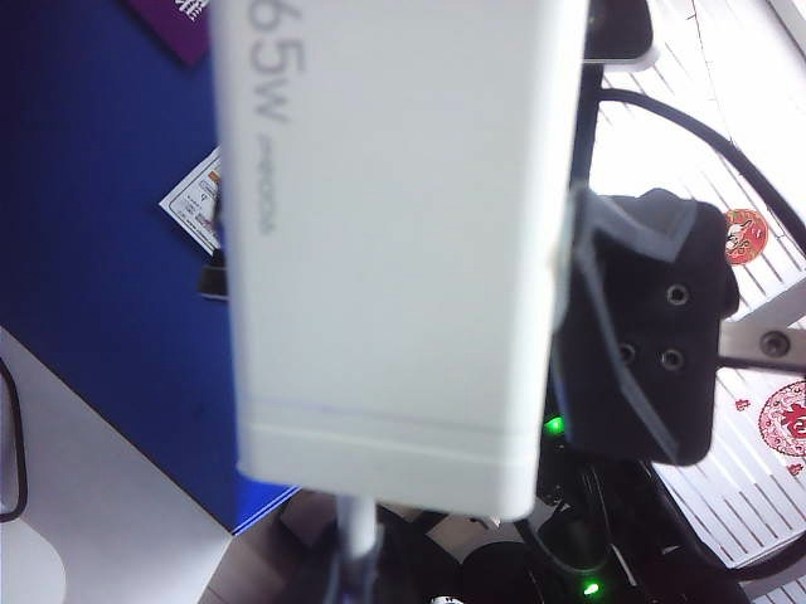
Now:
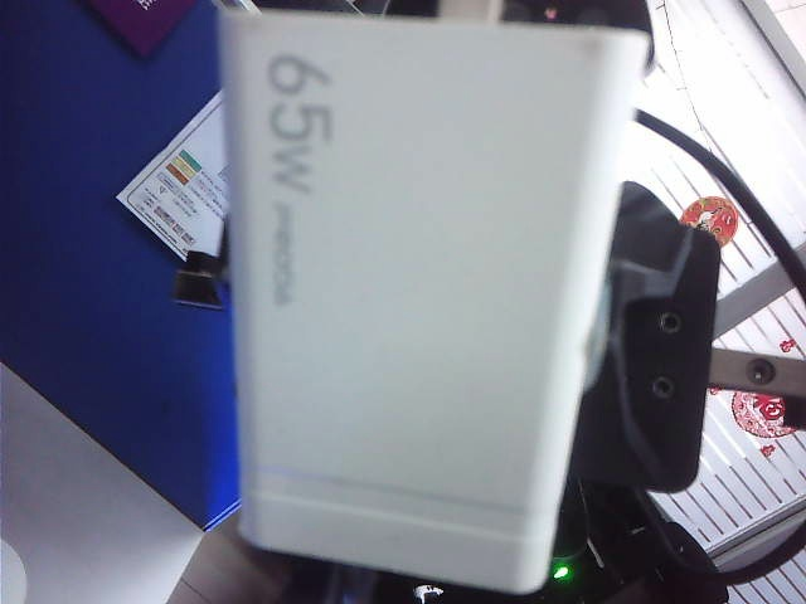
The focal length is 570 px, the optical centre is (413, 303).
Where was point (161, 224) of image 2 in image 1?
[202, 231]
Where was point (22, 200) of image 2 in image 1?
[66, 205]
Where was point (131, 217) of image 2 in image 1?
[173, 223]
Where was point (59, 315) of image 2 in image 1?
[99, 318]
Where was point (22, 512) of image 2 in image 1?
[58, 512]
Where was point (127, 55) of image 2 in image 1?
[174, 66]
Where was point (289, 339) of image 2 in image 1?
moved
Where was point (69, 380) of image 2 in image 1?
[106, 382]
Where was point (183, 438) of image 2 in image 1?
[215, 442]
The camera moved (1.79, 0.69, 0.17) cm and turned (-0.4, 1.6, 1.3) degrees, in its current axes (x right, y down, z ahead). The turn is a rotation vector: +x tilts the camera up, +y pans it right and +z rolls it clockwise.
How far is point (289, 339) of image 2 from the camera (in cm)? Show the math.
In image 1: it moved, so can't triangulate
Depth ~ 7.1 cm
